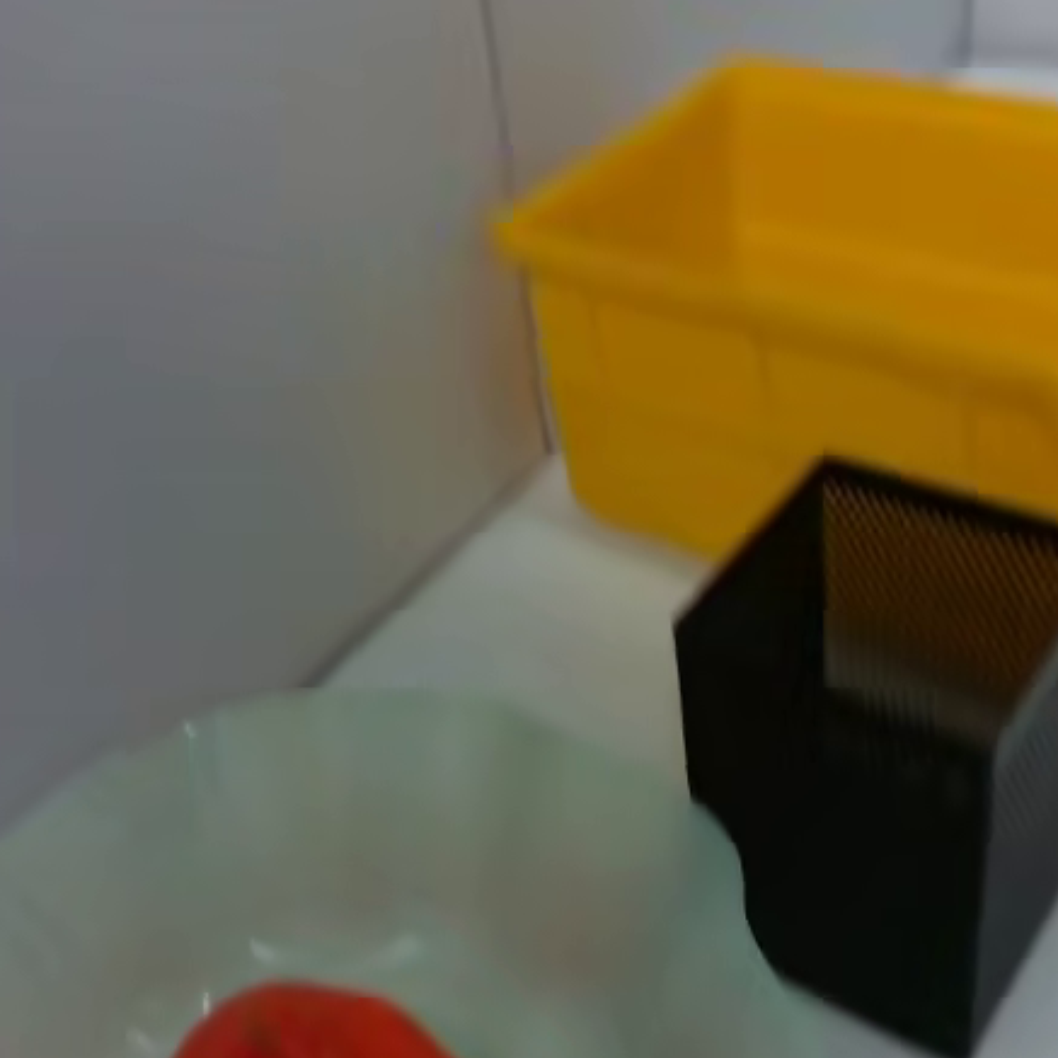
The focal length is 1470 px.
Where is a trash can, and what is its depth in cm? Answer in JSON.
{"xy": [872, 376], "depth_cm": 40.3}
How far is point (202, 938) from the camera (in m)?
0.397
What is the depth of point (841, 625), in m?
0.386
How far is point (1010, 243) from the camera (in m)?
0.493
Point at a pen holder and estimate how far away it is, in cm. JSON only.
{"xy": [909, 761], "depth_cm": 30.2}
